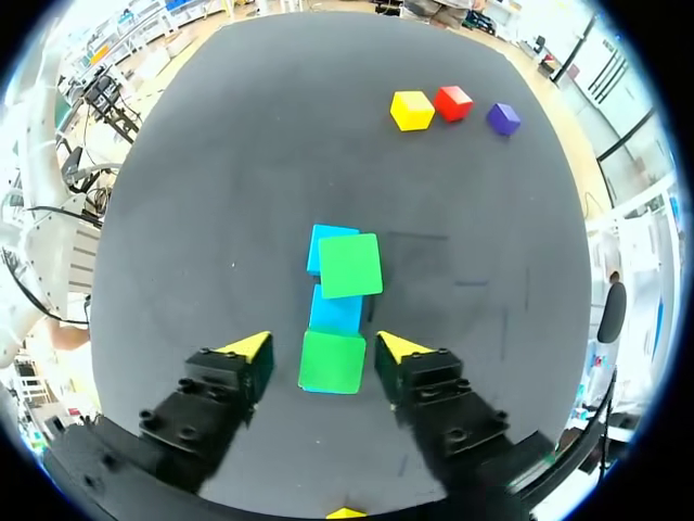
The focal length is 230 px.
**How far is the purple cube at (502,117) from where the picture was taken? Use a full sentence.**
From where the picture was taken, the purple cube at (502,117) is about 17.8 cm away.

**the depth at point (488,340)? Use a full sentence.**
Measured from the camera, point (488,340) is 15.5 cm away.

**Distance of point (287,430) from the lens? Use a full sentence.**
Point (287,430) has a depth from the camera of 14.3 cm.

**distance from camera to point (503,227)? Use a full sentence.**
Measured from the camera, point (503,227) is 17.5 cm away.

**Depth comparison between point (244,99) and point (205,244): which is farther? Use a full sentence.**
In terms of distance to the camera, between point (244,99) and point (205,244) the larger belongs to point (244,99).

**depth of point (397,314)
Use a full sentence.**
From where the picture was taken, point (397,314) is about 16.2 cm away.

